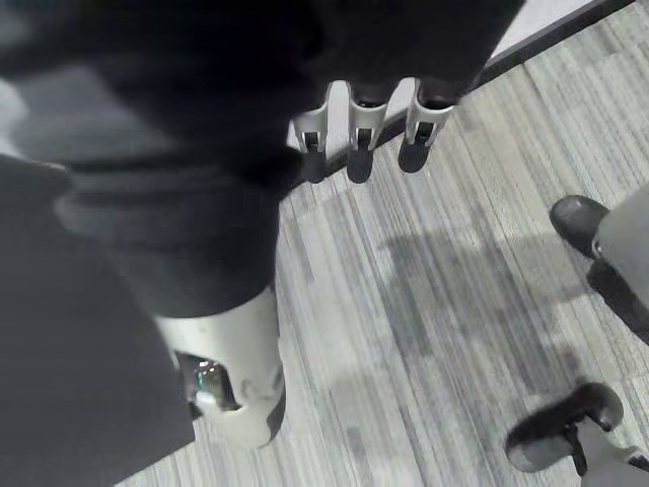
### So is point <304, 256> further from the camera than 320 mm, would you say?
Yes

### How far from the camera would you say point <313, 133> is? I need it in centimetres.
13.6 cm

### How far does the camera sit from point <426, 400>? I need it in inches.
22.7 in

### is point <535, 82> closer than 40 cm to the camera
No

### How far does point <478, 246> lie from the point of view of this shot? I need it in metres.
0.567 m

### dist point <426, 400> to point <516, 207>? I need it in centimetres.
38.9 cm

